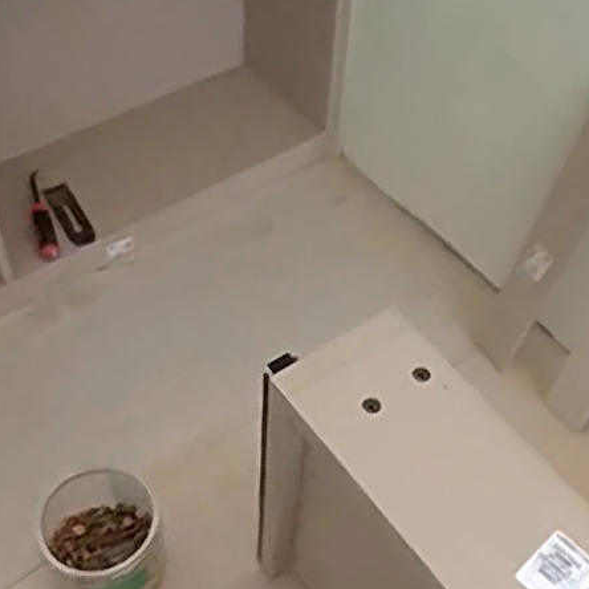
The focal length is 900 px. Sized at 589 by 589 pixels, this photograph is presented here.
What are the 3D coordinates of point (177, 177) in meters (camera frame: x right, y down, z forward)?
(-0.288, -0.289, 2.219)

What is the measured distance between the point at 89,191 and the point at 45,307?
15.80 inches

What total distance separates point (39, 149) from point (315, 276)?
0.67 metres

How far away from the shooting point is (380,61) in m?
2.07

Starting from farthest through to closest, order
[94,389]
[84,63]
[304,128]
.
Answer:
1. [304,128]
2. [84,63]
3. [94,389]

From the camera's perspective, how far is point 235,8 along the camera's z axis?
2.20m

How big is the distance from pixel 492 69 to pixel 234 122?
0.66 metres

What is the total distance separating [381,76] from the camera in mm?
2084

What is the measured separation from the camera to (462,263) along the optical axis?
209.5cm

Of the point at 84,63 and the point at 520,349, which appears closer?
the point at 520,349

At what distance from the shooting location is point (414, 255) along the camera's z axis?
2.06 metres

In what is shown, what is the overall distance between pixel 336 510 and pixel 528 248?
1.03 meters

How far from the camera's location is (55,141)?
202.3 cm

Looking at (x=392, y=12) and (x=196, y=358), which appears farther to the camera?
(x=392, y=12)

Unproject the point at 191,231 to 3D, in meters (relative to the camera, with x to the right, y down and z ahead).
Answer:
(-0.221, -0.135, 1.941)

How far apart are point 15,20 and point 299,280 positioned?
2.522ft

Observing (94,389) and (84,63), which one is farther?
(84,63)

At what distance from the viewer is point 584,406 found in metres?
1.67

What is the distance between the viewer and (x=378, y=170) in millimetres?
2157

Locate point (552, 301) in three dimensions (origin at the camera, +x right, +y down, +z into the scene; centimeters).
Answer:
(47.8, 1.3, 167.6)

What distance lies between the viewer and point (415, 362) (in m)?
0.57

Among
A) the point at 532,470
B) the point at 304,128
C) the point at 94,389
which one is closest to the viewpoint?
the point at 532,470

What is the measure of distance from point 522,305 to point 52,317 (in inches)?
35.54
